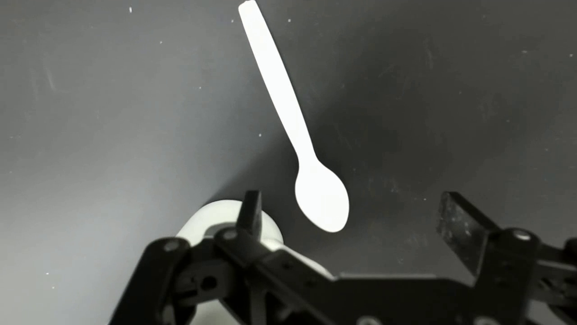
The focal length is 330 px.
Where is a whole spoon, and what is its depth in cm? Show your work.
Pixel: (281, 95)
Endpoints: (251, 48), (338, 231)
Size in the image = √((338 − 251)² + (231 − 48)²) = 203 px
Physical size ≈ 12.6 cm
Depth = focal length × physical size ÷ size in the image = 330 × 12.6 ÷ 203 = 20.5 cm
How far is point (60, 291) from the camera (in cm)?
27.8
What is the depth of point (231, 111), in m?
0.20
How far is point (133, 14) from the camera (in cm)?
17.9
